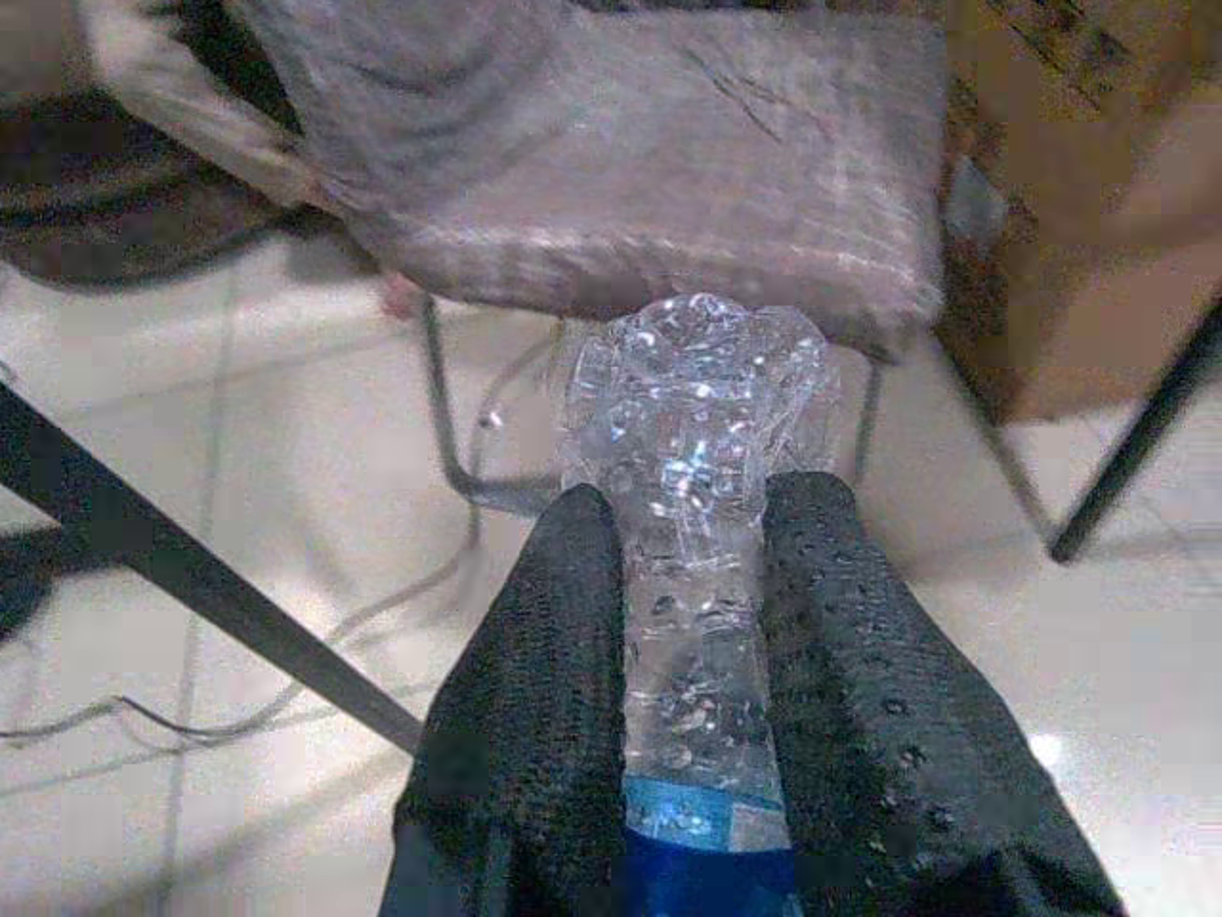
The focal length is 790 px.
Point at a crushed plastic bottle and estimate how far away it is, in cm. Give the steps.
Pixel: (697, 396)
Endpoints: (652, 836), (712, 295)
Apparent span = √((712 − 652)² + (836 − 295)²) = 544 px
Real span ≈ 7.5 cm
Distance = focal length × real span / apparent span = 790 × 7.5 / 544 = 10.9 cm
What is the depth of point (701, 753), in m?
0.091
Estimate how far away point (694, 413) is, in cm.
10.4
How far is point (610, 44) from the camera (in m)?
0.717
